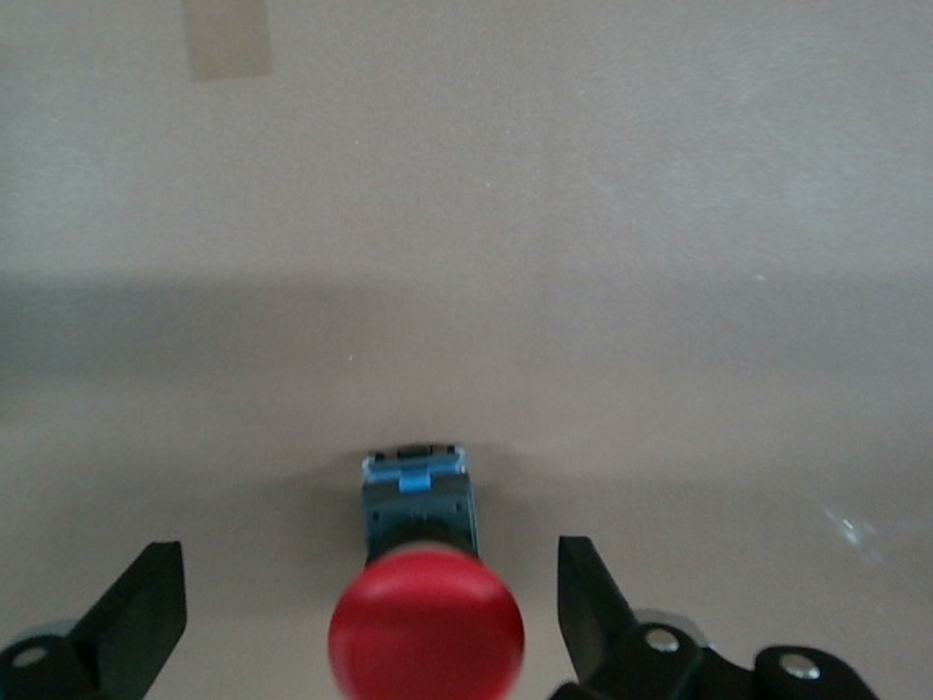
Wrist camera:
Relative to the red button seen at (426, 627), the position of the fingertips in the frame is higher.
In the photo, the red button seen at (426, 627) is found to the right of the gripper.
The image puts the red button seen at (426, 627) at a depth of 0.124 meters.
